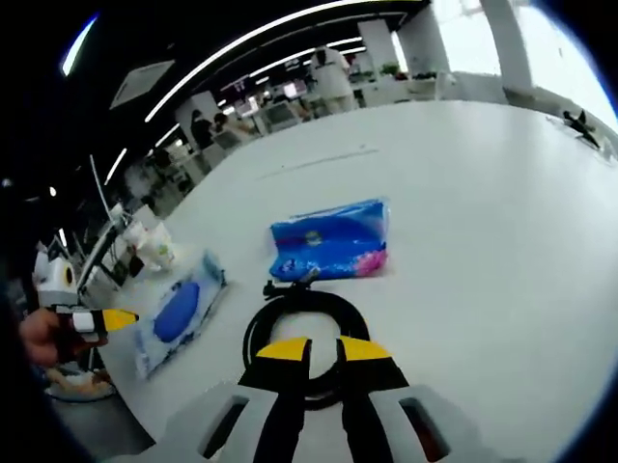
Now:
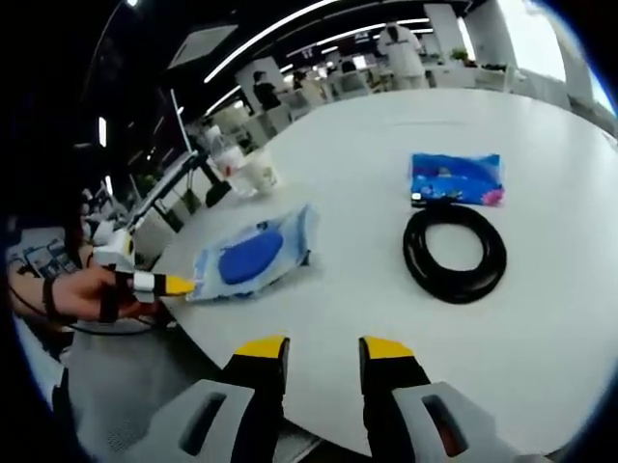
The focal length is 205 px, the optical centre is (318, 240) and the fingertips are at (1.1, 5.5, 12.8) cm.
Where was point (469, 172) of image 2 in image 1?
[345, 232]
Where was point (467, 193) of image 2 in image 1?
[337, 264]
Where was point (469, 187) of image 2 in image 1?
[341, 255]
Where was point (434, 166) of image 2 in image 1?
[299, 233]
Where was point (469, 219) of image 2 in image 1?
[328, 307]
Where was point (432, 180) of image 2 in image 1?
[296, 252]
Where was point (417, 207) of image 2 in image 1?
[268, 296]
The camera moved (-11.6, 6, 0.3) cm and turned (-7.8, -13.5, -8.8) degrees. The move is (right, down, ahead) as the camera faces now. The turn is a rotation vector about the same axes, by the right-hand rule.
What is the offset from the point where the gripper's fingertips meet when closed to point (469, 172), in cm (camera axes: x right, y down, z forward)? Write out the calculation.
Same point in image 1: (345, 232)
Lens distortion: too large to triangulate
Estimated depth ≈ 20.3 cm
Right of the camera ≈ 19.8 cm
Down from the camera ≈ -9.0 cm
Offset = (right, down, depth) - fingertips = (19.8, -9.0, 20.3) - (1.1, 5.5, 12.8) = (18.7, -14.5, 7.5) cm
If I closed now, would that point be between the fingertips? no
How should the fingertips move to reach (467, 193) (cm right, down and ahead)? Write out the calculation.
Same point in image 1: (337, 264)
Lens distortion: too large to triangulate
Estimated depth ≈ 19.5 cm
Right of the camera ≈ 18.1 cm
Down from the camera ≈ -5.7 cm
Offset = (right, down, depth) - fingertips = (18.1, -5.7, 19.5) - (1.1, 5.5, 12.8) = (17.0, -11.2, 6.7) cm
If I closed now, would that point be between the fingertips? no
